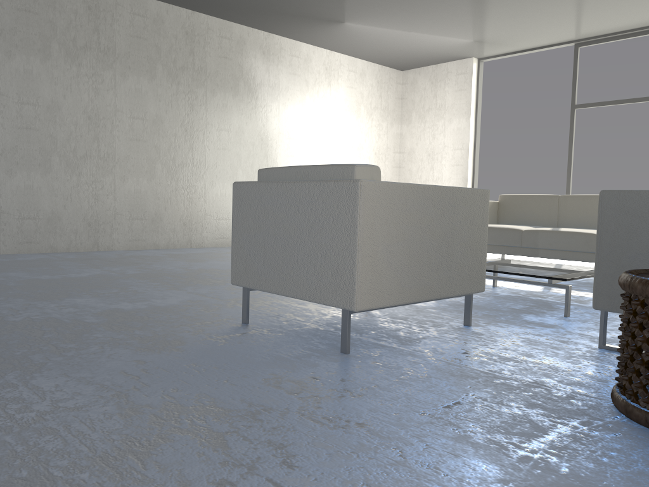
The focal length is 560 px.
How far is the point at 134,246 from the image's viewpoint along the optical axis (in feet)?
18.5

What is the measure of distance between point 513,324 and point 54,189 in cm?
427

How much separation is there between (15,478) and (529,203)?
15.4 feet

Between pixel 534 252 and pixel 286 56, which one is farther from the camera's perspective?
pixel 286 56

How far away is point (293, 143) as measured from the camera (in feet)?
22.8

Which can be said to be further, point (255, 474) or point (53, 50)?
point (53, 50)

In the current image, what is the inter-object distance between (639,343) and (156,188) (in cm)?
511

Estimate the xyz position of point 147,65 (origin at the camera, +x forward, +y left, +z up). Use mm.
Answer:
(5607, 1767, 1774)

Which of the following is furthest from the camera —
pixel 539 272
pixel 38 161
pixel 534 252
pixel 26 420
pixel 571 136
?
pixel 571 136

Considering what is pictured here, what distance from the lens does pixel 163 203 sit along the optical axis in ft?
19.1

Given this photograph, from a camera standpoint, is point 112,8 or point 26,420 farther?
point 112,8

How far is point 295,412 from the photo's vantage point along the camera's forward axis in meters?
1.37

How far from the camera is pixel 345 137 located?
7551 mm

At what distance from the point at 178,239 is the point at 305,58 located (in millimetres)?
2800

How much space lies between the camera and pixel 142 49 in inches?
219

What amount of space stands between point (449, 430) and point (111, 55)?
17.0 ft

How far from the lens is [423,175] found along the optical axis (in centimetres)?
801

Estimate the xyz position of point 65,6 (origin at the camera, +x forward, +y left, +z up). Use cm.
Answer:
(505, 233, 213)

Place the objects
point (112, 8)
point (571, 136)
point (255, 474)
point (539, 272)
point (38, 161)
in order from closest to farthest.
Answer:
point (255, 474), point (539, 272), point (38, 161), point (112, 8), point (571, 136)

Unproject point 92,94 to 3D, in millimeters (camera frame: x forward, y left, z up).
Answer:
(5259, 2173, 1397)

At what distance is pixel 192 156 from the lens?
19.8 feet

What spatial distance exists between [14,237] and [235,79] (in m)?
2.85

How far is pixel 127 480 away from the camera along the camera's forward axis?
102 cm
